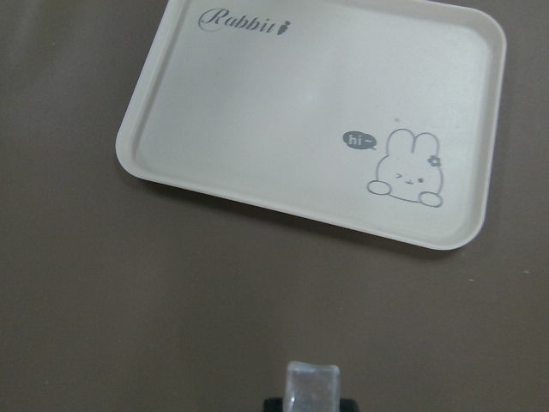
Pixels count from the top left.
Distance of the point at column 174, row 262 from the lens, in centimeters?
32.6
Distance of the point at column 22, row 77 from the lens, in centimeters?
38.4
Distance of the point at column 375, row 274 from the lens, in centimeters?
31.1
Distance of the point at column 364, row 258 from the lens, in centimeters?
31.5
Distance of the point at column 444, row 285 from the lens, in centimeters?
30.5
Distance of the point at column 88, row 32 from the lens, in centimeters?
39.3
